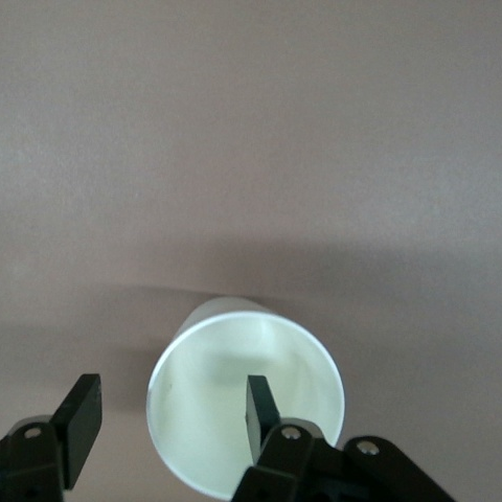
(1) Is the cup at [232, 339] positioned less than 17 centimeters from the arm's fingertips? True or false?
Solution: True
